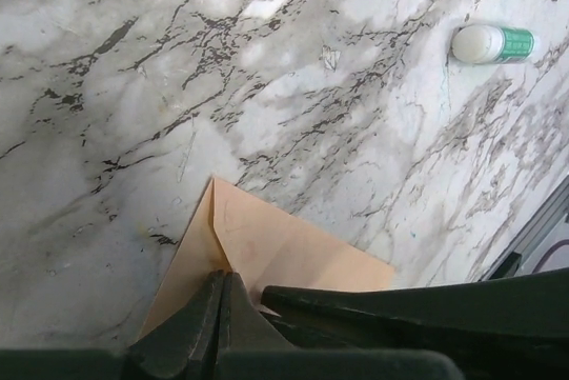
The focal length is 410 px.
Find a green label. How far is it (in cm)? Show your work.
Pixel: (517, 44)
Edge pixels: (513, 61), (517, 29)
Apparent size = √((517 - 513)² + (61 - 29)²) = 32 px
True size ≈ 1.7 cm
Distance = focal length × true size / apparent size = 410 × 1.7 / 32 = 21.8 cm
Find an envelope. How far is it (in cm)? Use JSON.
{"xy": [240, 234], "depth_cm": 15.2}
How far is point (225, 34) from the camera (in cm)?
11.9
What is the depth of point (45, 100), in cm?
9.4
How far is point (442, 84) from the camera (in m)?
0.220
